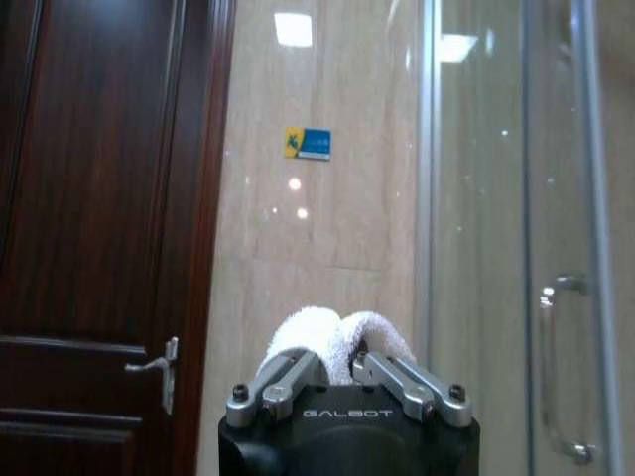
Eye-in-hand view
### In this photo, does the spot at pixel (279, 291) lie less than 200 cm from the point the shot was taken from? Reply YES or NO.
YES

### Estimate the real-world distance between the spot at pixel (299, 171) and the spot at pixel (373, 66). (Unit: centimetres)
29.1 cm

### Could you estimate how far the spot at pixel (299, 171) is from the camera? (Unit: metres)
0.817 m

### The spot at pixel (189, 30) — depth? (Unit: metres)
0.946 m

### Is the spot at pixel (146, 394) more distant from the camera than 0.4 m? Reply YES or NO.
YES

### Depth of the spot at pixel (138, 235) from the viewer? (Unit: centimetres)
88.8 cm

